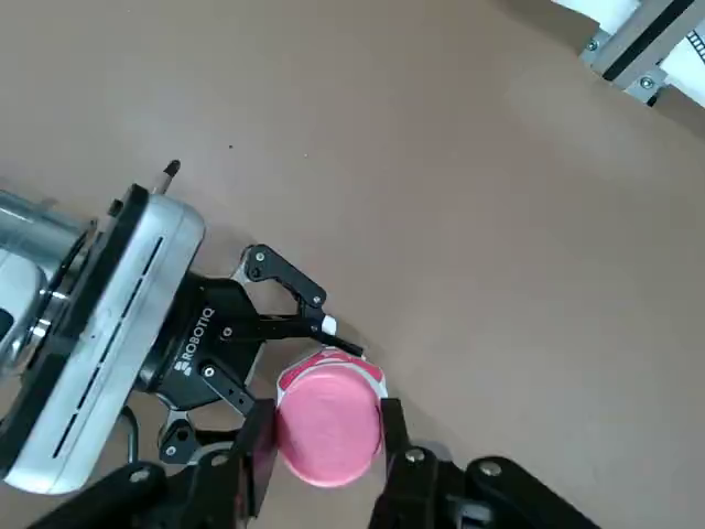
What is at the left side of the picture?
A robot arm with a gripper
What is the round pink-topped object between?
It is between the two black gripper fingers at the bottom of the picture.
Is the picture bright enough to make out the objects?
Yes, the scene is lit well enough to see the objects clearly.
What distance is the point seen at 369,375 from the camera at? A rough figure will do.
7 in.
